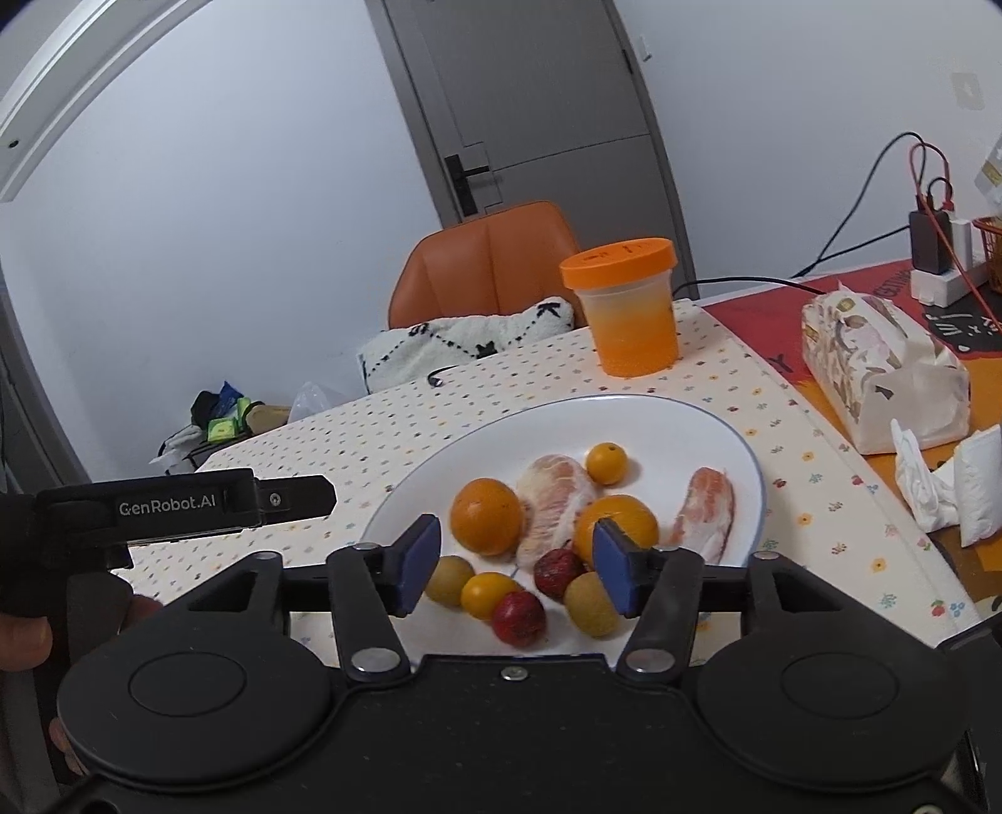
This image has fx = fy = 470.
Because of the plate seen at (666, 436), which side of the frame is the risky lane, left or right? right
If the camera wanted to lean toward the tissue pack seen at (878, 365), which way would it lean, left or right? right
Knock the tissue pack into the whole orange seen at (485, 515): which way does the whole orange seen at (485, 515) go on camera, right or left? left
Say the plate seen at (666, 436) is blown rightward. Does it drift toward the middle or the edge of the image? the edge
